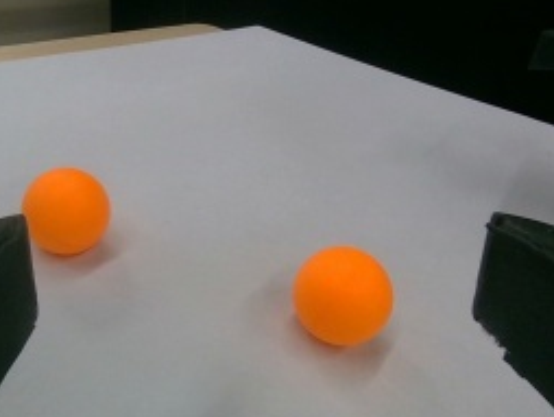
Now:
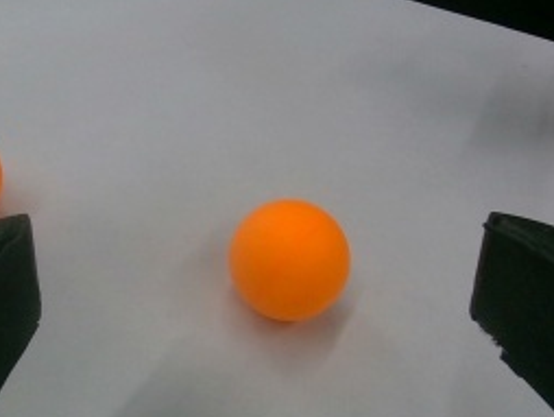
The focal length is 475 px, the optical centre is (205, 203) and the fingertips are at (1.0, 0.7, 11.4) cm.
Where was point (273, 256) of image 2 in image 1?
[331, 288]
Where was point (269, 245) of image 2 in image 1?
[328, 279]
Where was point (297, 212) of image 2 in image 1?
[349, 255]
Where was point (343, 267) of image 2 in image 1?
[388, 303]
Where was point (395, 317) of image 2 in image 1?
[430, 352]
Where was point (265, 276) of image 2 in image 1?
[322, 305]
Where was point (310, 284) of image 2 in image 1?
[360, 314]
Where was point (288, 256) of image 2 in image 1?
[344, 289]
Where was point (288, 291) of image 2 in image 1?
[343, 317]
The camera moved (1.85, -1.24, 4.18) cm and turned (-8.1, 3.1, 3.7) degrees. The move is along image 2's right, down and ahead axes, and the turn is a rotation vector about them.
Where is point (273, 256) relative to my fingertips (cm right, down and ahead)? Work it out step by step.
In image 1: (331, 288)
Lens distortion: small
Without the rotation = (331, 288) rotated by (8.1, -3.1, -3.7) degrees = (305, 212)
Shift in y = 212 − 256 = -44 px
Pixels from centre = 212 − 203 = 9 px
Depth = (focal length × move down − pixels from centre × move ahead) ÷ shift = (475 × (-1.24) − 9 × 4.18) ÷ (-44) = (-589 − 37.62) ÷ (-44) = -626.62 ÷ (-44) = 14.2 cm
Right of the camera = (x − centre x) × depth ÷ focal length = (273 − 205) × 14.2 ÷ 475 = 2.0 cm
Down from the camera = (y − centre y) × depth ÷ focal length = (256 − 203) × 14.2 ÷ 475 = 1.6 cm
Offset = (right, down, depth) − fingertips = (2.0, 1.6, 14.2) − (1.0, 0.7, 11.4) = (1.0, 0.9, 2.8) cm
Would the fingertips close on that exact spot? no
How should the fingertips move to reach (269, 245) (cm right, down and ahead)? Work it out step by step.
In image 1: (328, 279)
Lens distortion: small
Without the rotation = (328, 279) rotated by (8.1, -3.1, -3.7) degrees = (302, 204)
Shift in y = 204 − 245 = -41 px
Pixels from centre = 204 − 203 = 1 px
Depth = (focal length × move down − pixels from centre × move ahead) ÷ shift = (475 × (-1.24) − 1 × 4.18) ÷ (-41) = (-589 − 4.18) ÷ (-41) = -593.18 ÷ (-41) = 14.5 cm
Right of the camera = (x − centre x) × depth ÷ focal length = (269 − 205) × 14.5 ÷ 475 = 2.0 cm
Down from the camera = (y − centre y) × depth ÷ focal length = (245 − 203) × 14.5 ÷ 475 = 1.3 cm
Offset = (right, down, depth) − fingertips = (2.0, 1.3, 14.5) − (1.0, 0.7, 11.4) = (1.0, 0.6, 3.1) cm
Would the fingertips close on that exact spot? no
